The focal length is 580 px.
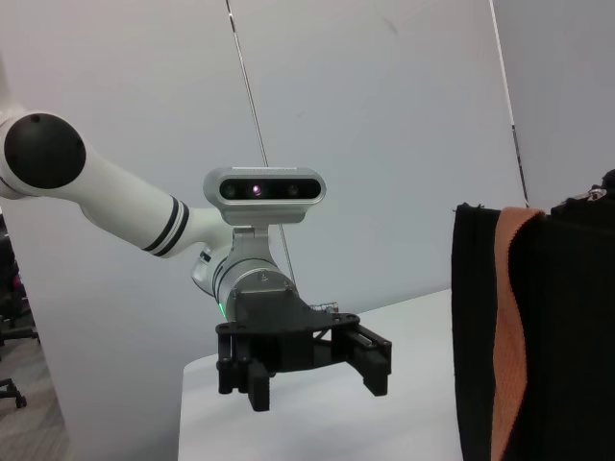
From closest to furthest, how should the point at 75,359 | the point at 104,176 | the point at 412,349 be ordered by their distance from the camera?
the point at 104,176 → the point at 412,349 → the point at 75,359

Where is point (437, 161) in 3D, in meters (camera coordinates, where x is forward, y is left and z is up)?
(1.001, -0.212, 0.120)

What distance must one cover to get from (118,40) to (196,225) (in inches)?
15.64

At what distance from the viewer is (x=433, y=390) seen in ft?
2.221

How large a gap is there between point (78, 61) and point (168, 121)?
0.153 meters

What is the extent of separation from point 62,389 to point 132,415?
0.119m

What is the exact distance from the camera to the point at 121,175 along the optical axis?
595 mm

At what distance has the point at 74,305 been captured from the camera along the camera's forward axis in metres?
0.943

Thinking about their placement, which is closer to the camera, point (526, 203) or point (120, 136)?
point (120, 136)

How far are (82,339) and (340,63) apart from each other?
61.3 centimetres

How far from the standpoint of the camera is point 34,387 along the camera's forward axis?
2.733m

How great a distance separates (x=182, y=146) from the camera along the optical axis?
91.2 centimetres

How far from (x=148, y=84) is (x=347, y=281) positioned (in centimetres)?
44.9

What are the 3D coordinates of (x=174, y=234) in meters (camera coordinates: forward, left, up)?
(0.629, 0.151, -0.003)

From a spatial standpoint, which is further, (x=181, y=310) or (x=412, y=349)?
(x=181, y=310)

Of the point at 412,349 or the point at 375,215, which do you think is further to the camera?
the point at 375,215

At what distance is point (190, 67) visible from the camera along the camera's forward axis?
2.957ft

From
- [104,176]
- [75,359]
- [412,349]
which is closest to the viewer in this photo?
[104,176]

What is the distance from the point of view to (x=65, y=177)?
542 millimetres

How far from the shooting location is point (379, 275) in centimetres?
100.2

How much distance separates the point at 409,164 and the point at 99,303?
1.844 feet

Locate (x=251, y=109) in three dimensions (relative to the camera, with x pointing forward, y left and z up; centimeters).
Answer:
(92.5, 10.0, 19.4)

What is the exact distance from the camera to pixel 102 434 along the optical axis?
975 mm
